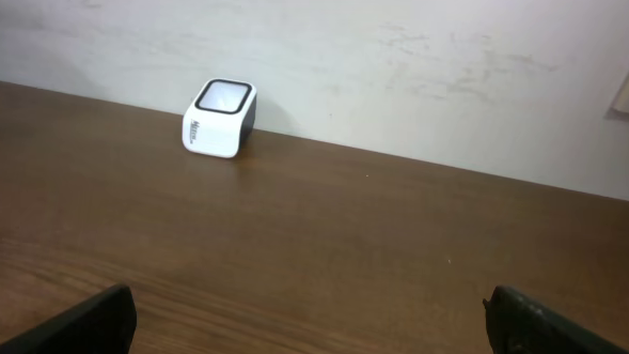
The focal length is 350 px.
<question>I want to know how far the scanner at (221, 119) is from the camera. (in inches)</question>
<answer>20.2</answer>
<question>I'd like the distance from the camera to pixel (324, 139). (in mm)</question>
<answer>640</answer>
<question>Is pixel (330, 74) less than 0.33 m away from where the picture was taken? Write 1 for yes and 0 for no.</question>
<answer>0</answer>
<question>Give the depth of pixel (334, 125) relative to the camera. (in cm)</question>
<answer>62.5</answer>
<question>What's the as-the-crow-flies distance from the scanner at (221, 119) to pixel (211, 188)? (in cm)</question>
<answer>11.6</answer>
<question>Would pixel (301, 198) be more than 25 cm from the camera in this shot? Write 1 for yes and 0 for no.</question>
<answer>1</answer>
